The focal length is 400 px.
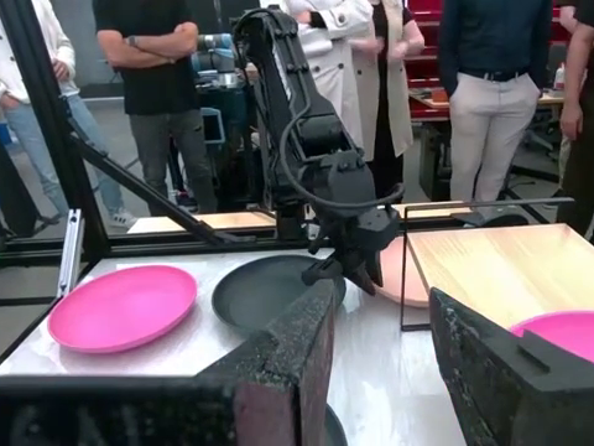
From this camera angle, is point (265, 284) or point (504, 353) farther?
point (265, 284)

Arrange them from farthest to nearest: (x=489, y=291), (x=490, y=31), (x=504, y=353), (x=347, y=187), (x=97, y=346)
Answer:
(x=490, y=31) → (x=97, y=346) → (x=347, y=187) → (x=489, y=291) → (x=504, y=353)

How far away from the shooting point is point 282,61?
0.539 meters

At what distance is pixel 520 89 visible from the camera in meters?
1.460

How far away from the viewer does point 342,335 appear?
551 mm

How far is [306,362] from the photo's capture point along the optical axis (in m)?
0.066

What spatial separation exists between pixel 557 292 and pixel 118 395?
1.351 feet

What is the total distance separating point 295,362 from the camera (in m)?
0.064

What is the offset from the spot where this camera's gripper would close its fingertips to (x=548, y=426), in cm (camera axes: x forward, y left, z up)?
(-5.7, -1.2, -0.9)

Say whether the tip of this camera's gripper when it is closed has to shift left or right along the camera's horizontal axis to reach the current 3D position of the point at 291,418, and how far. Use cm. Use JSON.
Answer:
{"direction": "left", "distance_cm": 2.2}

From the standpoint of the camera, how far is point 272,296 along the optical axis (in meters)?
0.634

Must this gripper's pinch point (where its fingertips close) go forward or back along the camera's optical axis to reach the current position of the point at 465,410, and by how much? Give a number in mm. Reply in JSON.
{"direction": "back", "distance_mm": 30}

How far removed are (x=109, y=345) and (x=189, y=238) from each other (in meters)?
0.314

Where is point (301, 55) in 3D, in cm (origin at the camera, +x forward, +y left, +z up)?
(54.9, -0.7, 22.9)

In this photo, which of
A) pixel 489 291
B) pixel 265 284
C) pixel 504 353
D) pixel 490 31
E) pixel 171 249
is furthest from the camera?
pixel 490 31

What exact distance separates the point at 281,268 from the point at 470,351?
2.007ft

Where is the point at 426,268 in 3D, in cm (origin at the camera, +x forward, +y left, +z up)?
(41.3, -13.7, -4.8)

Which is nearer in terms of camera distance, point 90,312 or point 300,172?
point 300,172

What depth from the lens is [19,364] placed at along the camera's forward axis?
562 millimetres

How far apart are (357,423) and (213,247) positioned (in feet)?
1.513

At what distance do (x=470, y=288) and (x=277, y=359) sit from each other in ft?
1.171

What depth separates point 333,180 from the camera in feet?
1.506

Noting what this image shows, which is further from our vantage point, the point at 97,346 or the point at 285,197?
the point at 285,197

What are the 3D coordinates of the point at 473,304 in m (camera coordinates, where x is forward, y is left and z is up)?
(0.354, -0.162, -0.074)

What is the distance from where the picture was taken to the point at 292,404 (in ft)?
0.191

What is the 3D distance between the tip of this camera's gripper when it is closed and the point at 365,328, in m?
0.472

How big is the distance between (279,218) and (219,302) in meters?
0.223
